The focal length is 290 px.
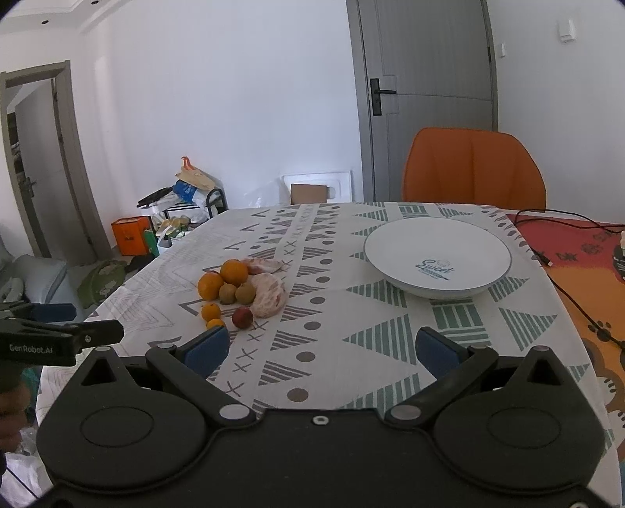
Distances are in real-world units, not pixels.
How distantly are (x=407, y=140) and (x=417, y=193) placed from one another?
104.5cm

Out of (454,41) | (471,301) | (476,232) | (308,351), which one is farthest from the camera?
(454,41)

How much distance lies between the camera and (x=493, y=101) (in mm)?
1393

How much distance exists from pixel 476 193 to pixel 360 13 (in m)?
1.390

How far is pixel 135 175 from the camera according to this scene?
2129 mm

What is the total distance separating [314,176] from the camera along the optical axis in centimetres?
186.8

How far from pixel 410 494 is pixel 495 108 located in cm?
200.1

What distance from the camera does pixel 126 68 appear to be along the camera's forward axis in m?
1.654

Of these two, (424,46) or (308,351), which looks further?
(424,46)

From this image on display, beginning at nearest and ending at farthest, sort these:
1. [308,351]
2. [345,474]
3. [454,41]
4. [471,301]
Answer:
[345,474] < [308,351] < [471,301] < [454,41]

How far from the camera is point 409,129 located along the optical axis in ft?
5.303

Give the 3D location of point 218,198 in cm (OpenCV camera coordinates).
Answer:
(-74.5, -43.7, 198.7)

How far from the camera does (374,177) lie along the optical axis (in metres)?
1.810

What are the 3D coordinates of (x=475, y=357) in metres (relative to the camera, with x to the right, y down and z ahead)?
(0.047, 0.030, 0.077)

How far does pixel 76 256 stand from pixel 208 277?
308.4cm

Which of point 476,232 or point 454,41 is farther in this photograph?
point 454,41

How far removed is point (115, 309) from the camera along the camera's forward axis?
381 millimetres

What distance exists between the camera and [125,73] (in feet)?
5.501

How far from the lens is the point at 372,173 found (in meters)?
1.798

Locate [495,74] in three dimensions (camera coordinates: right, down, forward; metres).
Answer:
(1.075, -1.141, 1.298)

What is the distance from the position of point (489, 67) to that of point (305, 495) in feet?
6.706

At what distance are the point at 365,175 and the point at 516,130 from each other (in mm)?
998
